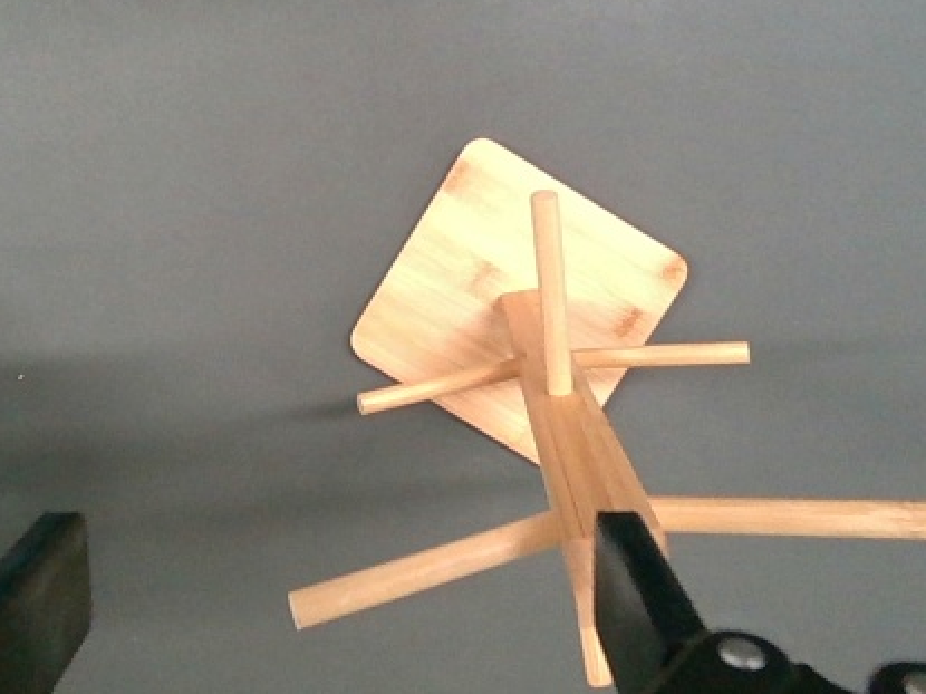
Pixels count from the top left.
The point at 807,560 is 0 mm above the work surface.
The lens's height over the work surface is 557 mm.
